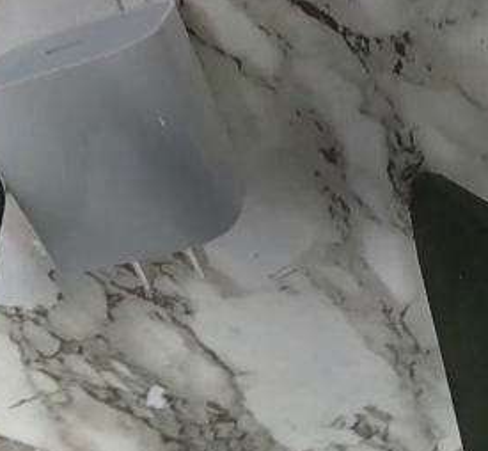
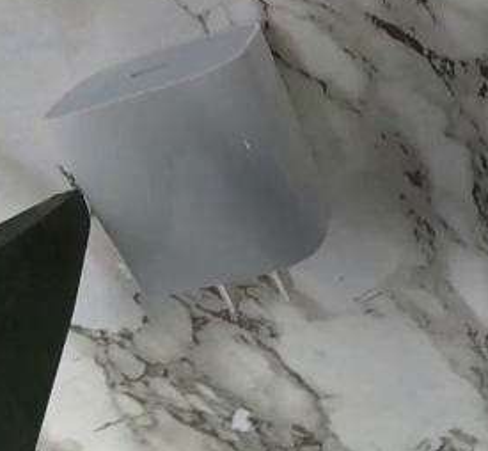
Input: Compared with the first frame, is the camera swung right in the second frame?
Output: No.
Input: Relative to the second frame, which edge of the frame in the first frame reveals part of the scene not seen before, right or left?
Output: Right.
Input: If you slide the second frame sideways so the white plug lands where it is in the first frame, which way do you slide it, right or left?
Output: Left.
